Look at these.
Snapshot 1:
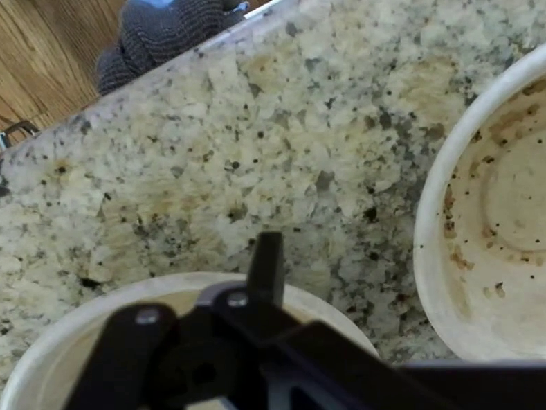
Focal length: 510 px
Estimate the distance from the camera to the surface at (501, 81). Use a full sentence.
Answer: From the viewpoint of this photo, the surface at (501, 81) is 22 cm away.
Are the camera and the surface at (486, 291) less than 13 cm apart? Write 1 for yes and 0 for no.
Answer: 0
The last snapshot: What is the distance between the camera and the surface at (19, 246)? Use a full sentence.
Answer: From where the picture was taken, the surface at (19, 246) is about 30 cm away.
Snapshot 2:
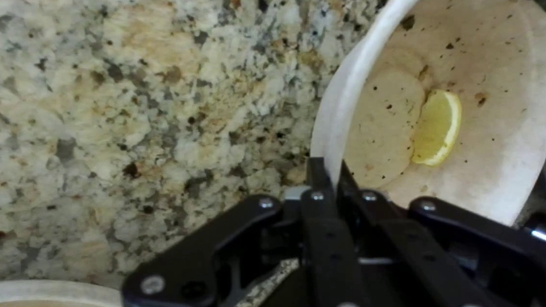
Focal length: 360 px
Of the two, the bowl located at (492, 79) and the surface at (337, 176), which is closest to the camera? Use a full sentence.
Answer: Out of the bowl located at (492, 79) and the surface at (337, 176), closest to the camera is the surface at (337, 176).
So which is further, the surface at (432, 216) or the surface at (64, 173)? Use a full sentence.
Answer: Between the surface at (432, 216) and the surface at (64, 173), the more distant from the lens is the surface at (64, 173).
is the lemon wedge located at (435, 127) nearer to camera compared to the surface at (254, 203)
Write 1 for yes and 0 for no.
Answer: 0
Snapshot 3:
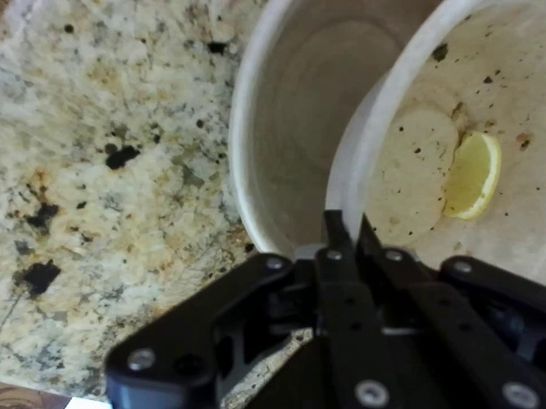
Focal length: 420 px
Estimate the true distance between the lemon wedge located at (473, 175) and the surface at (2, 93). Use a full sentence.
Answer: The straight-line distance between the lemon wedge located at (473, 175) and the surface at (2, 93) is 25 cm.
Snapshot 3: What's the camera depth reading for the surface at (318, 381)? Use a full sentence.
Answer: The camera sees the surface at (318, 381) at a depth of 8 cm.
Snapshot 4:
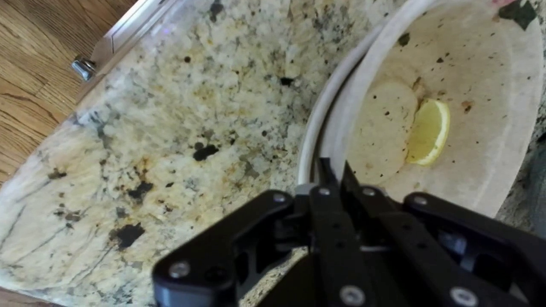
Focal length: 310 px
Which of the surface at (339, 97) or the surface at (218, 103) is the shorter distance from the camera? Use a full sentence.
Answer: Between the surface at (339, 97) and the surface at (218, 103), the one closer to the camera is the surface at (339, 97).
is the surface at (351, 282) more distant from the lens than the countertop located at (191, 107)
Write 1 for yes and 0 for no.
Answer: 0
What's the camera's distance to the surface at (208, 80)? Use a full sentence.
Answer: In this image, the depth of the surface at (208, 80) is roughly 20 cm.
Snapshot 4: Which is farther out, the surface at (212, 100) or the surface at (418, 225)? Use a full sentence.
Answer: Between the surface at (212, 100) and the surface at (418, 225), the object deeper in the scene is the surface at (212, 100).
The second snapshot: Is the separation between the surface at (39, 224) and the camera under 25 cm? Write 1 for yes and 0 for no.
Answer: 1
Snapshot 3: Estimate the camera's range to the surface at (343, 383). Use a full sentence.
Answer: The image puts the surface at (343, 383) at a depth of 7 cm.
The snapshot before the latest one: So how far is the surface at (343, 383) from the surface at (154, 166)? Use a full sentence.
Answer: From the surface at (343, 383) to the surface at (154, 166) it is 18 cm.
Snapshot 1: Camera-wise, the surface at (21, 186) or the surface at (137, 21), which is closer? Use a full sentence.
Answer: Of the surface at (137, 21) and the surface at (21, 186), the one nearer the lens is the surface at (21, 186).
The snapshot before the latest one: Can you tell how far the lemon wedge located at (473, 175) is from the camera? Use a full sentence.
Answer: The lemon wedge located at (473, 175) appears at a camera distance of 25 cm.
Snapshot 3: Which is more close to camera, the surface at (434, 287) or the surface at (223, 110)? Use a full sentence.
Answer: From the camera's viewpoint, the closer of the surface at (434, 287) and the surface at (223, 110) is the surface at (434, 287).
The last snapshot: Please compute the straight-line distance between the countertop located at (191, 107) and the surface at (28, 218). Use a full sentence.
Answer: The vector from the countertop located at (191, 107) to the surface at (28, 218) has a length of 12 cm.
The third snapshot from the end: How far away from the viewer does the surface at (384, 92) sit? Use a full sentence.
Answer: The surface at (384, 92) appears at a camera distance of 24 cm.
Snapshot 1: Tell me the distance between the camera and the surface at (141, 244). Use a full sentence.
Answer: The surface at (141, 244) sits 30 cm from the camera.
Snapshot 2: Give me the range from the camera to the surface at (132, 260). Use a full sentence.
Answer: From the lens, the surface at (132, 260) is about 23 cm away.
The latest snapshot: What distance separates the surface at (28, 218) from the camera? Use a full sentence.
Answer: The camera sees the surface at (28, 218) at a depth of 19 cm.
